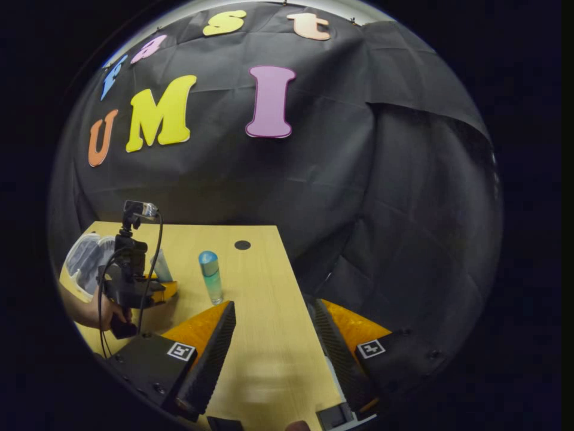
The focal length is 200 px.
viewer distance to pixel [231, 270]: 53.6 cm
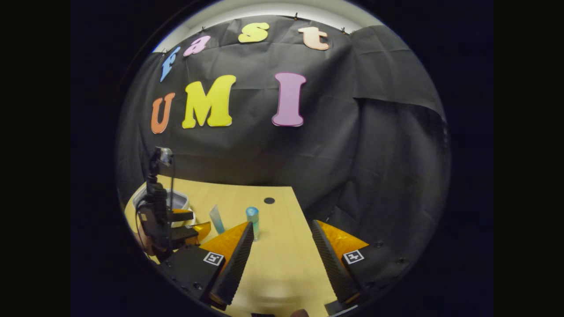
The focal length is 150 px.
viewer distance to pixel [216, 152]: 76.3 cm
